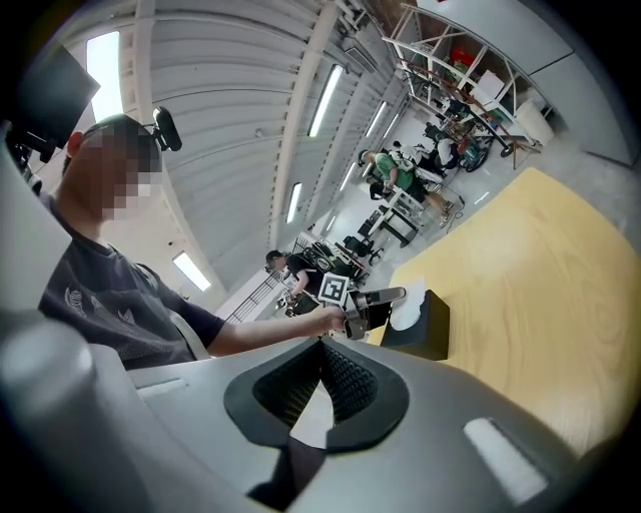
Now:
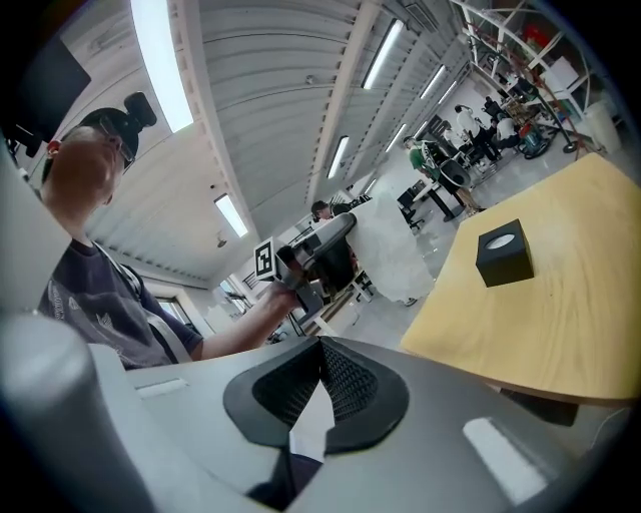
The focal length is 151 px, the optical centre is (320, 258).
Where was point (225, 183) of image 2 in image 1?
[183, 239]
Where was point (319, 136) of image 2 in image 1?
[274, 185]
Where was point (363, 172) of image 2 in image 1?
[321, 212]
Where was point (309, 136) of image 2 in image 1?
[264, 186]
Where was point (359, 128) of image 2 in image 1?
[310, 173]
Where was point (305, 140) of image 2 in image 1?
[260, 191]
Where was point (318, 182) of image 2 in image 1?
[279, 227]
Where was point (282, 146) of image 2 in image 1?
[238, 199]
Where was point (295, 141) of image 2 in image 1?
[250, 193]
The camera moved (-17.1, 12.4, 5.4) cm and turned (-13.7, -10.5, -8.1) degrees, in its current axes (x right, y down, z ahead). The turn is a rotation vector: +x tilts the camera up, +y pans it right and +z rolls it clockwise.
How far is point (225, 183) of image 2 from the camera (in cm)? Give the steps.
Match in image 1: (183, 239)
Lens distortion: too large to triangulate
Depth by eye ≈ 189.5 cm
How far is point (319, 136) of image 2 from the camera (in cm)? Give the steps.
Match in image 1: (274, 185)
Lens distortion: too large to triangulate
Depth by eye ≈ 245.7 cm
